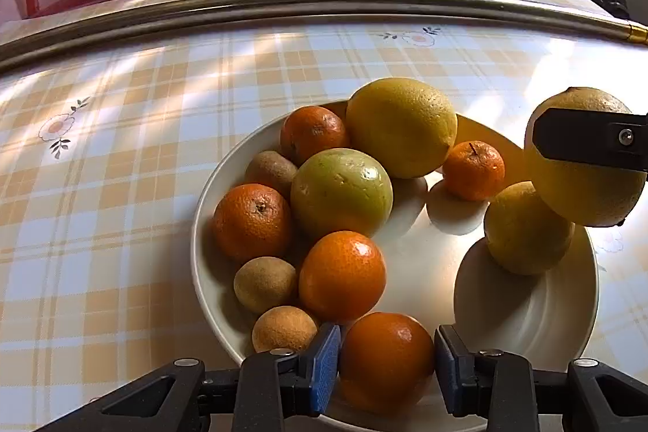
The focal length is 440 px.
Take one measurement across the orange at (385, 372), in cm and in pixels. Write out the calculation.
True size ≈ 3.5 cm
Endpoints: (381, 416), (391, 312)
Size in the image = sqrt((391 - 381)^2 + (416 - 312)^2) = 104 px
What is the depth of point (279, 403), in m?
0.079
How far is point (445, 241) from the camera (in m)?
0.228
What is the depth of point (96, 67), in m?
0.300
